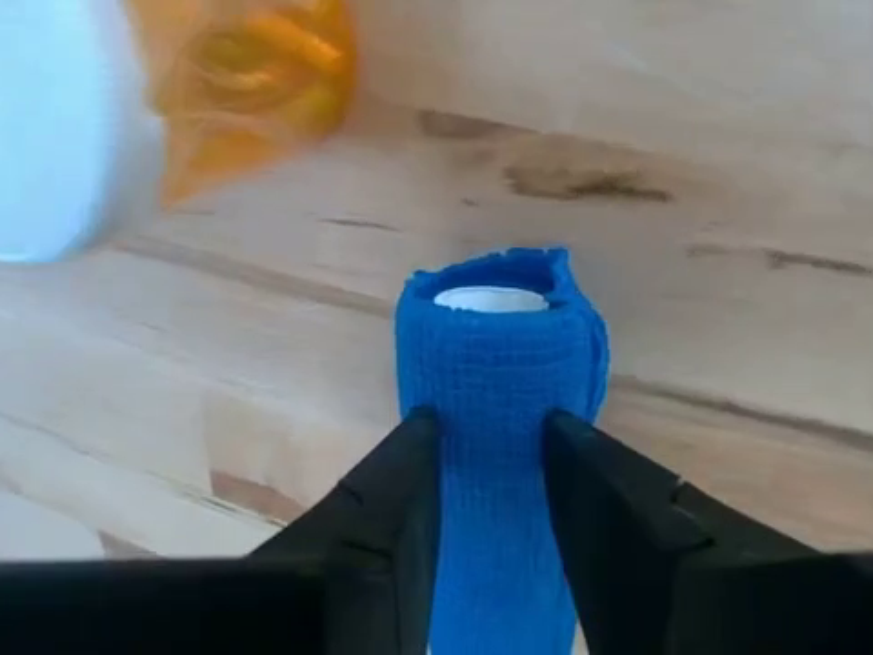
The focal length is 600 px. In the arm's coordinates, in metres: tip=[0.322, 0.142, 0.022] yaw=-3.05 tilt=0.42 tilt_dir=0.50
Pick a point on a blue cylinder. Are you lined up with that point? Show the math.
Blue cylinder: pixel (499, 393)
Going straight down, the gripper lands at: (503, 431)
Offset right in the image ≈ -0.001 m
Offset up in the image ≈ 0.009 m
Image right, in the arm's axes = (cos(yaw), sin(yaw)) = (cos(-3.05), sin(-3.05)) = (-0.996, -0.091)
Image up, in the arm's axes = (-sin(yaw), cos(yaw)) = (0.091, -0.996)
Move = offset right · image right + offset up · image up = -0.001 · (-0.996, -0.091) + 0.009 · (0.091, -0.996) = (0.002, -0.009) m
Goal = tip + move = (0.322, 0.142) + (0.002, -0.009) = (0.324, 0.133) m
Length of the move = √(0.002² + (-0.009)²) = 0.009 m
Lined up (within 0.02 m)? 0.009 < 0.02, so yes
